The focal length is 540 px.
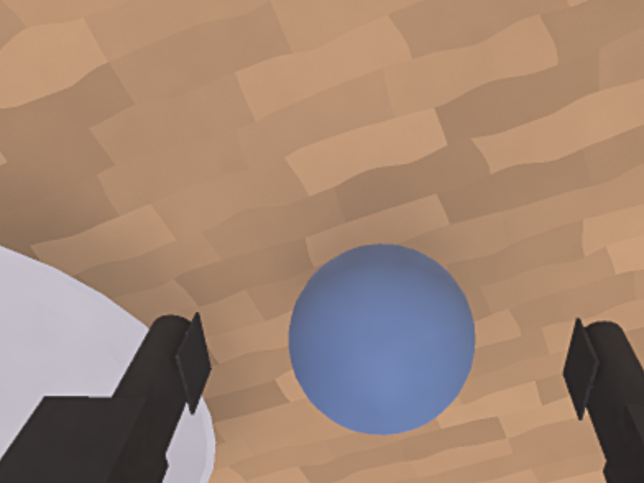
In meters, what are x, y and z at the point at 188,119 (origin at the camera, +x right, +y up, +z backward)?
(-0.039, 0.036, -0.164)

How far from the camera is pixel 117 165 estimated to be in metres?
0.174

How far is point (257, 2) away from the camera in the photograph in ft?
0.473

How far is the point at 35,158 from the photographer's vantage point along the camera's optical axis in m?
0.175

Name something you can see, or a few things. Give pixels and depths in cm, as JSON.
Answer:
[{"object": "ball", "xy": [381, 339], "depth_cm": 13.9}]

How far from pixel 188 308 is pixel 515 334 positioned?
12.1 centimetres

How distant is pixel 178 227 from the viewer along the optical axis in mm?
185

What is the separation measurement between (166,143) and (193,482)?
13.4cm

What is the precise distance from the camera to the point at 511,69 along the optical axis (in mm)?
147

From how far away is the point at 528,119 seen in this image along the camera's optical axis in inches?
6.09

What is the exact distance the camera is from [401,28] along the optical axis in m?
0.144

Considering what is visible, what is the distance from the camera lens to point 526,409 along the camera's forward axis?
223mm

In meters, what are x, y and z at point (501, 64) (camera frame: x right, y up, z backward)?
(0.051, 0.050, -0.147)
